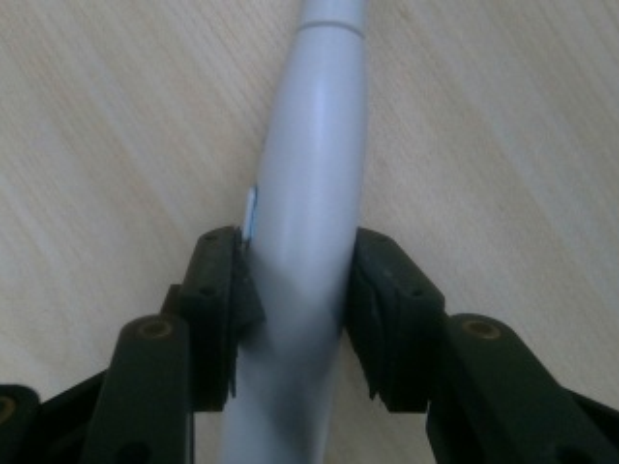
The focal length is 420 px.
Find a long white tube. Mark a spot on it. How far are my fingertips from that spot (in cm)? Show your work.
Where the fingertips would meet: at (285, 256), depth ≈ 11.2 cm
Long white tube: at (302, 221), depth ≈ 8.4 cm
Forward = object depth - fingertip depth = 8.4 - 11.2 = -2.8 cm
Right of the fingertips ≈ 0.1 cm
Down from the fingertips ≈ -0.9 cm
Distance = √(forward² + right² + down²) = √((-2.8)² + 0.1² + (-0.9)²) = 2.9 cm
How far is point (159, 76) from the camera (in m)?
0.115
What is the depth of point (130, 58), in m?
0.115
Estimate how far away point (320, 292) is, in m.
0.085
